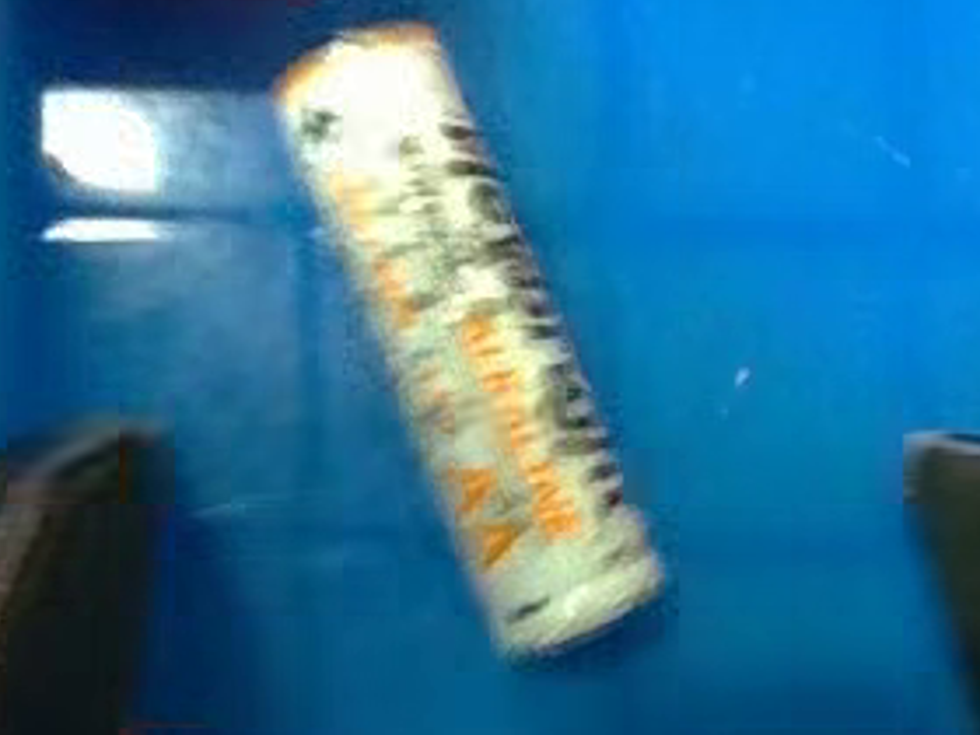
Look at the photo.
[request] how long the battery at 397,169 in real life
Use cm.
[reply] Approx. 5.1 cm
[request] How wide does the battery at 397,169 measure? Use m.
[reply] Approx. 0.014 m
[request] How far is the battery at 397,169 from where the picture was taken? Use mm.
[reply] Approx. 108 mm
